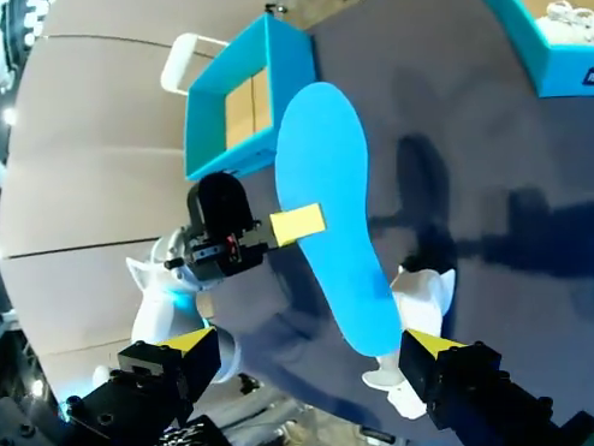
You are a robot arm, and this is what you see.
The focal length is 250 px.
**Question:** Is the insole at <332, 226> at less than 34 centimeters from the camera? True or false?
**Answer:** True

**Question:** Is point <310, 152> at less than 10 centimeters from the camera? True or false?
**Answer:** False

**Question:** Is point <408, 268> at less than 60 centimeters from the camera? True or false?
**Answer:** True

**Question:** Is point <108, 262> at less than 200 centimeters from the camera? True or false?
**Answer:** True

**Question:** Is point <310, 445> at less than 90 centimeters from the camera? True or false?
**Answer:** False

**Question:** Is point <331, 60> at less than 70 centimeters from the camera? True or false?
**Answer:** True

